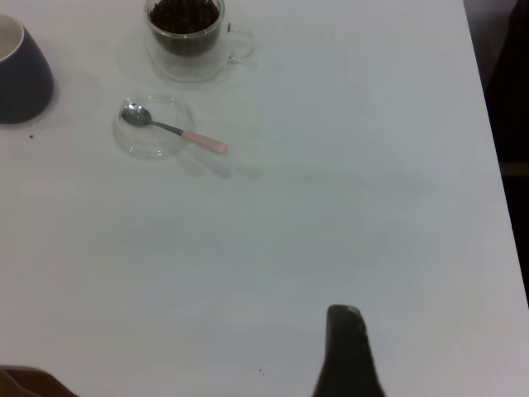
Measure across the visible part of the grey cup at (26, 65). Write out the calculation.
True size ≈ 9.4 cm
Opposite edges: (26, 30), (26, 120)
Apparent size = 120 - 30 = 90 px
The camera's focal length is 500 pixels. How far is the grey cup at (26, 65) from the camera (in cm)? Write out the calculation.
Distance = focal length × true size / apparent size = 500 × 9.4 / 90 = 52.2 cm
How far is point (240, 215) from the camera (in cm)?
50.0
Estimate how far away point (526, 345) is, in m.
0.451
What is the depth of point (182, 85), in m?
0.573
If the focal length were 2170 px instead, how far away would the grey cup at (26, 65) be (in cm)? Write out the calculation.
Distance = focal length × true size / apparent size = 2170 × 9.4 / 90 = 226.6 cm
